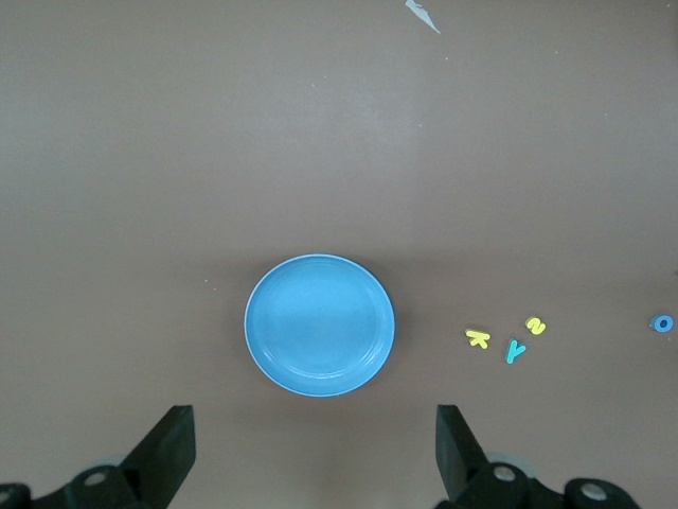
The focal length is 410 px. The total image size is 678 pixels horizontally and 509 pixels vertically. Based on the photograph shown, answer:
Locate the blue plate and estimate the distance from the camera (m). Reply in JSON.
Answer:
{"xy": [319, 325], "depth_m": 0.563}

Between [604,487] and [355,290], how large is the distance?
459mm

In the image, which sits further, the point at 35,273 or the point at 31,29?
the point at 35,273

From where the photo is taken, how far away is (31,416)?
0.595 m

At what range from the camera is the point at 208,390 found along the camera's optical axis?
0.588 m

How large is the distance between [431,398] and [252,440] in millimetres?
270

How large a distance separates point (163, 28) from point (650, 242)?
68.4 cm

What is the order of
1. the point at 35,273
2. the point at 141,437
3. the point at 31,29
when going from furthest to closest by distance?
the point at 141,437
the point at 35,273
the point at 31,29

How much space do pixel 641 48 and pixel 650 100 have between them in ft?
0.209

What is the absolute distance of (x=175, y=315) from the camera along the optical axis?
565 mm

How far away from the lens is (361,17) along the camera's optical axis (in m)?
0.493

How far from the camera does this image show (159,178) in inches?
20.83

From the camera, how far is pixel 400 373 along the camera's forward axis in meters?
0.582

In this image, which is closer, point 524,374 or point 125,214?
point 125,214

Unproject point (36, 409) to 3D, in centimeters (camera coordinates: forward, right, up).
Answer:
(59.3, -44.5, -21.9)

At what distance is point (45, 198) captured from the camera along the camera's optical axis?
534 mm

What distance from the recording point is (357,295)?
0.554 m

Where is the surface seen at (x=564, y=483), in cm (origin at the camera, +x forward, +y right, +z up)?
(61.8, 33.7, -34.0)
